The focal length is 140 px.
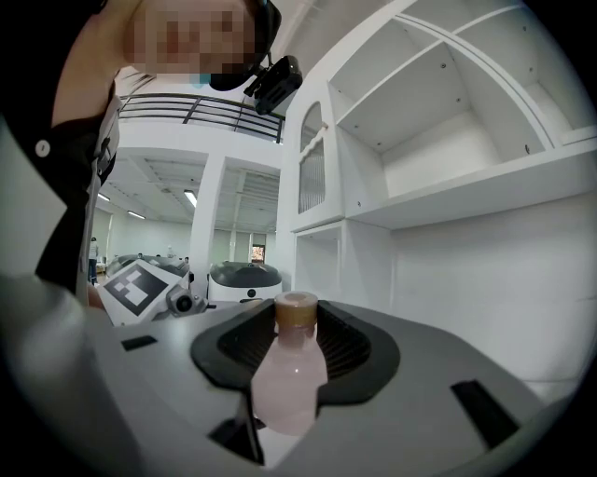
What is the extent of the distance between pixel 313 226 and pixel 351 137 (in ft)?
1.091

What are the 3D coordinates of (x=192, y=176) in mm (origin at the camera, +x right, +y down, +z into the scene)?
(-2104, -1162, 2307)

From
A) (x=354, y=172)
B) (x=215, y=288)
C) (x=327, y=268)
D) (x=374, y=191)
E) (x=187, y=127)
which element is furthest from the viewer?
(x=187, y=127)

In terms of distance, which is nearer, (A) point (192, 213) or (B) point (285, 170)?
(B) point (285, 170)

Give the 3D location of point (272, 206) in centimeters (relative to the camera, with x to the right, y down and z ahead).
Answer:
(-70.3, -78.8, 382.6)

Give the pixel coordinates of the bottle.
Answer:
(287,382)

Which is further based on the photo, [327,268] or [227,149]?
[227,149]

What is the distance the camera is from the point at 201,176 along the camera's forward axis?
92.15 inches

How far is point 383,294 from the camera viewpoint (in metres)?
0.387

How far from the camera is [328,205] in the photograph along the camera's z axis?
374mm

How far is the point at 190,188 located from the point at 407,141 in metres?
3.482

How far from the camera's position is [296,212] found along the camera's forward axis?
1.841 ft

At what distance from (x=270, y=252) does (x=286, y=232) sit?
3.876 metres

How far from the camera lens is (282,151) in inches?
76.16

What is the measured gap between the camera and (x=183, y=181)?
2.379 meters

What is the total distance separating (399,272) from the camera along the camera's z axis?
418mm

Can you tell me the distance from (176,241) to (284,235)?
5.534 m

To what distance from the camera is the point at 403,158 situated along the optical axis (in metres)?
0.404
